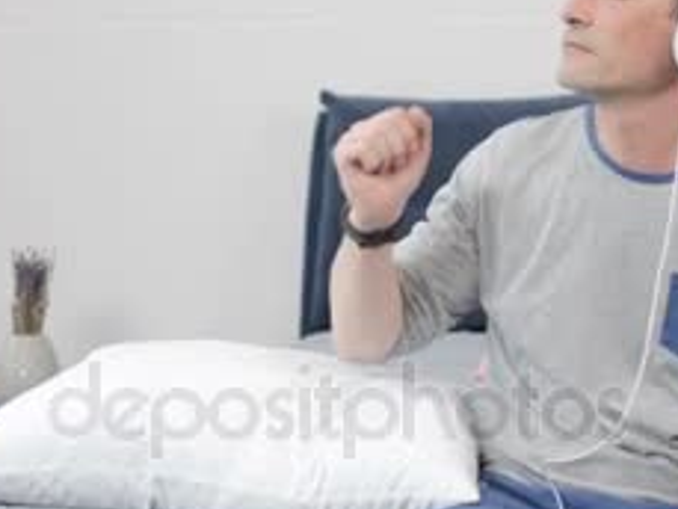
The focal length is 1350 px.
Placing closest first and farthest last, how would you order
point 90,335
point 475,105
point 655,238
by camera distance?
point 655,238 → point 475,105 → point 90,335

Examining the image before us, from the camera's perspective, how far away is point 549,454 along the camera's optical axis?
4.60ft

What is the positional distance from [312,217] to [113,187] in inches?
19.8

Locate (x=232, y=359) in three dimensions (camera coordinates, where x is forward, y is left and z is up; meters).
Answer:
(1.59, 0.13, -0.12)

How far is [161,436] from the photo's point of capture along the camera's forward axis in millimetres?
1455

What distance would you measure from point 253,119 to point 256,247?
26cm

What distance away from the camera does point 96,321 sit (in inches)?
113

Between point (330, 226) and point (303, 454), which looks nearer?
point (303, 454)

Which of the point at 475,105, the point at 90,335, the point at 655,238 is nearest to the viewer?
the point at 655,238

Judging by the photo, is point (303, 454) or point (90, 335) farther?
point (90, 335)

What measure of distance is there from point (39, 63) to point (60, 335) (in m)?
0.58

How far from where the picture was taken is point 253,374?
1542 millimetres

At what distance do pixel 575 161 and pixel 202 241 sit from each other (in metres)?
1.46

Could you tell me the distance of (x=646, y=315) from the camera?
4.57ft

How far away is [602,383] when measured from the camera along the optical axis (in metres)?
1.40

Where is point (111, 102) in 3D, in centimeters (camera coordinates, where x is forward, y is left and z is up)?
(282, 48, 32)

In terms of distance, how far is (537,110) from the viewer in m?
2.43

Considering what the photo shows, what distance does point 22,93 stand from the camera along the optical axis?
2.87 m

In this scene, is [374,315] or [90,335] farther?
[90,335]

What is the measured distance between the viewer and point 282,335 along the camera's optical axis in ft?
9.16

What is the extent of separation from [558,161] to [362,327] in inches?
11.0

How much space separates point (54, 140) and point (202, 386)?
1.47 meters

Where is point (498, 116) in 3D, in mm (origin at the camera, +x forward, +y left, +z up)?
(2415, -287, 247)
